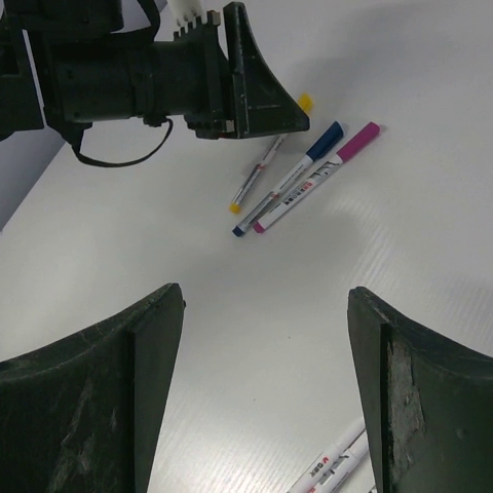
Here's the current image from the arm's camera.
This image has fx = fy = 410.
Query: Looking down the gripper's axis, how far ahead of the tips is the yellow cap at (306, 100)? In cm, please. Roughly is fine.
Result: That'd be 29 centimetres.
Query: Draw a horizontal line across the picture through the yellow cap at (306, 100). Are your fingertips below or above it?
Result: In the picture, the fingertips are below the yellow cap at (306, 100).
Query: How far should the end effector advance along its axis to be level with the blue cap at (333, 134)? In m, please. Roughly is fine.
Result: 0.23 metres from the fingertips.
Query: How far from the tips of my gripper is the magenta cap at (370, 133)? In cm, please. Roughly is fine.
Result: About 24 centimetres.
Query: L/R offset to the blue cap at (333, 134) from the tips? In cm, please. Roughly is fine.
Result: About 5 centimetres right, I think.
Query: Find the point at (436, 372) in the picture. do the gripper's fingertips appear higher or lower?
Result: The gripper's fingertips are higher in the picture.
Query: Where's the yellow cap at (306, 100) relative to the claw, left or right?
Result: Easy: right.
